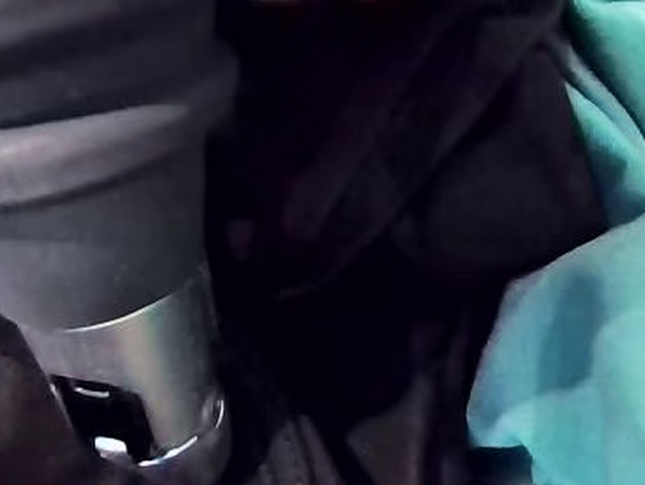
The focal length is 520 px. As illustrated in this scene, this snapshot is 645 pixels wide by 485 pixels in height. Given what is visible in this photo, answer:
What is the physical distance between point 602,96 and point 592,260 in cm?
3.4

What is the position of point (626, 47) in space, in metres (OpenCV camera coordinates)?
(0.058, -0.038, 0.106)

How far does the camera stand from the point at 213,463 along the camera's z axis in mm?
86

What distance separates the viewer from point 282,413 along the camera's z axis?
3.73 inches

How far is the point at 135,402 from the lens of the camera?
68 mm

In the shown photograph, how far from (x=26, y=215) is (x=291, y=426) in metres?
0.062

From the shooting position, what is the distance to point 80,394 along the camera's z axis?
0.219 feet

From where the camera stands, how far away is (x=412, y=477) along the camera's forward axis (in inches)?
3.94

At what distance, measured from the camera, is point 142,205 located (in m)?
0.054

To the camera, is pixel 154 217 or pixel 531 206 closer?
pixel 154 217

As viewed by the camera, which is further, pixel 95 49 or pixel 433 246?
pixel 433 246

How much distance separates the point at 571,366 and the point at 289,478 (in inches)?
2.00

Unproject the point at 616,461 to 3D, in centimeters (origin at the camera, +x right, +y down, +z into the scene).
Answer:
(4.4, 3.3, 8.6)

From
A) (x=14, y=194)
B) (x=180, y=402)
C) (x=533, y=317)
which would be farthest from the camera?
(x=533, y=317)

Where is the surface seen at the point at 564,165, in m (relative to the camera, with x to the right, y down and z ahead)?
(0.042, -0.014, 0.095)

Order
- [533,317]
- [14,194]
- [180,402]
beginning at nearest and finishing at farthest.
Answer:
[14,194] → [180,402] → [533,317]

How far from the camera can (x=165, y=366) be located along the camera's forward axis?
0.066 meters

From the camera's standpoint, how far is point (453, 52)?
0.291ft

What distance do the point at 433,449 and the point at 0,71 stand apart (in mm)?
93

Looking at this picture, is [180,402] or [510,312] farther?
[510,312]

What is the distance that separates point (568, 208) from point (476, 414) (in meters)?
0.040

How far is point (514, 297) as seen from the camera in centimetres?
9.8
